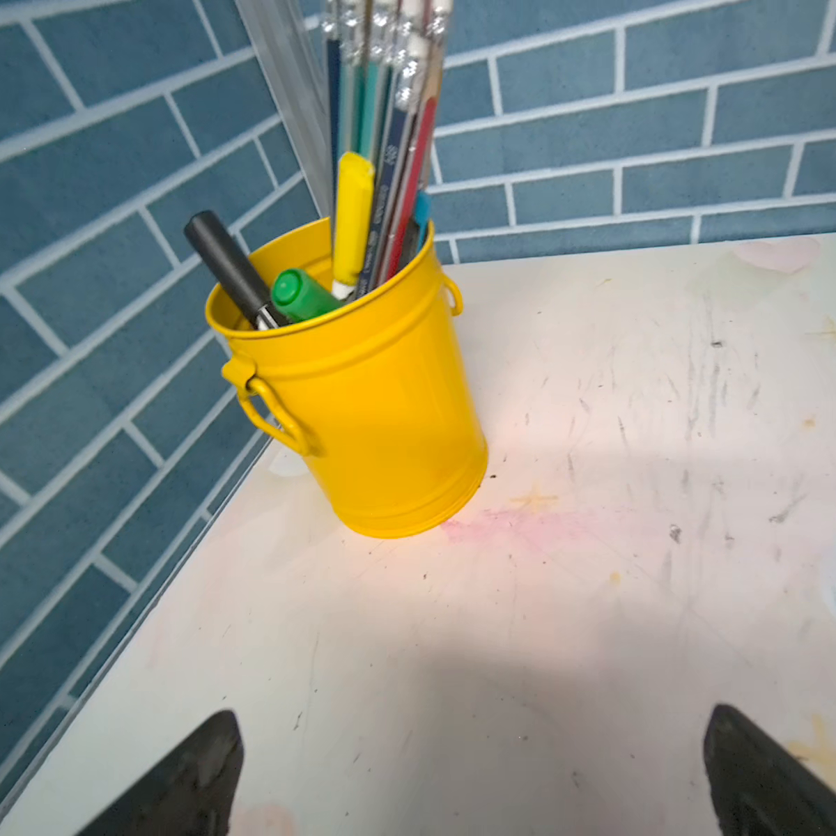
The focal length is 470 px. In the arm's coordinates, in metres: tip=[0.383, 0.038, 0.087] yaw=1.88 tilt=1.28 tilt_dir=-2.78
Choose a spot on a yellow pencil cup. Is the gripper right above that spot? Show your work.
Yellow pencil cup: at (370, 405)
Going straight down, the gripper lands at: (520, 807)
Gap right in the picture ≈ -0.043 m
Gap up in the picture ≈ 0.110 m
Picture right, in the arm's axes = (cos(yaw), sin(yaw)) = (cos(1.88), sin(1.88)) = (-0.304, 0.953)
Picture up, in the arm's axes = (-sin(yaw), cos(yaw)) = (-0.953, -0.304)
Move = gap right × picture right + gap up × picture up = -0.043 × (-0.304, 0.953) + 0.110 × (-0.953, -0.304) = (-0.092, -0.074) m
New position = tip + move = (0.383, 0.038) + (-0.092, -0.074) = (0.291, -0.036) m
Length of the move = √((-0.092)² + (-0.074)²) = 0.118 m
Lined up (within 0.02 m)? 0.118 ≥ 0.02, so no
